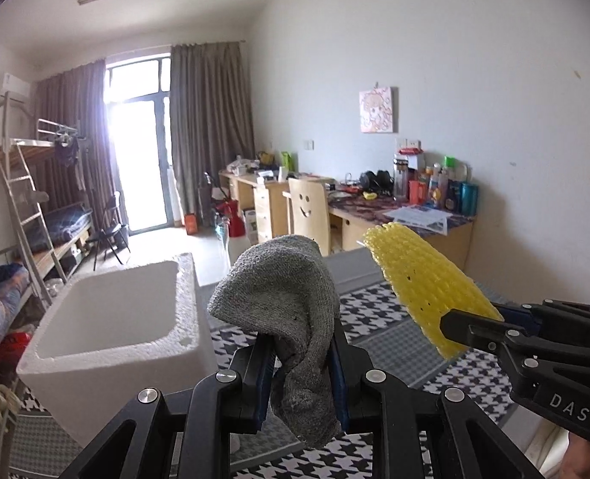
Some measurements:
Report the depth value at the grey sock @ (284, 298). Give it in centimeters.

11.1 cm

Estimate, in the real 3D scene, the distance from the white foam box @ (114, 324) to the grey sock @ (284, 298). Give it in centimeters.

27.8 cm

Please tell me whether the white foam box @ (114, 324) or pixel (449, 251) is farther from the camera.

Pixel (449, 251)

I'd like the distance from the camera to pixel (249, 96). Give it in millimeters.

3447 mm

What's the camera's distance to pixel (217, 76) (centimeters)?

315.5 cm

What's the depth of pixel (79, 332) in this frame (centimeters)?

20.3 cm

